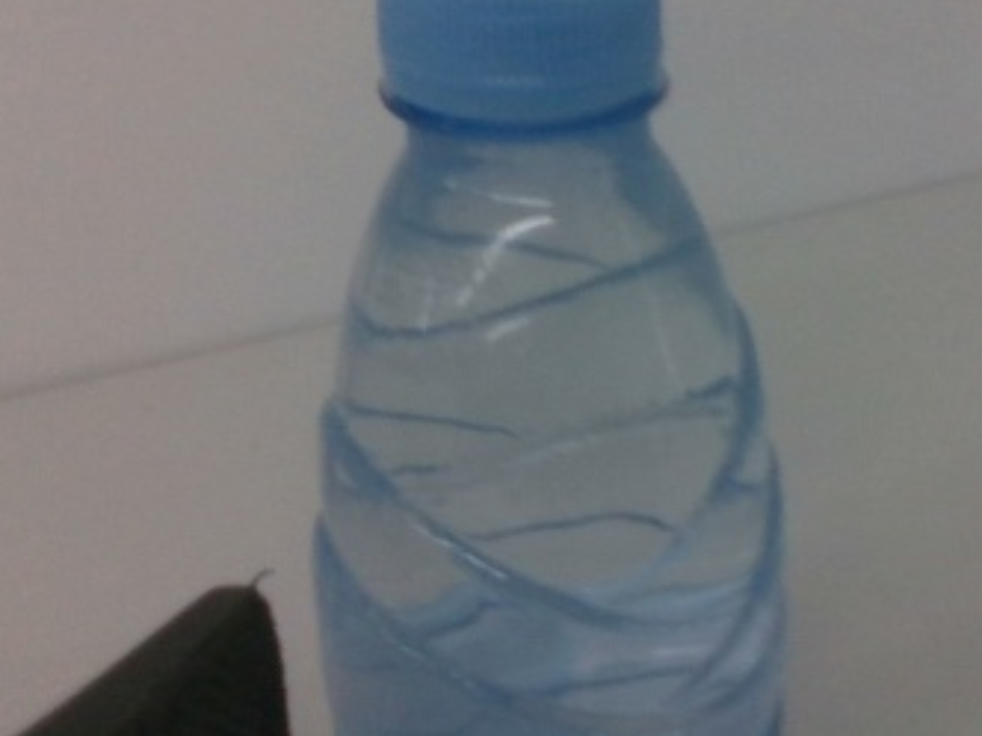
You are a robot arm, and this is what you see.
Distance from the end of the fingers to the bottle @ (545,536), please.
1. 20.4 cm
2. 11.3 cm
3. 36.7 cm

1

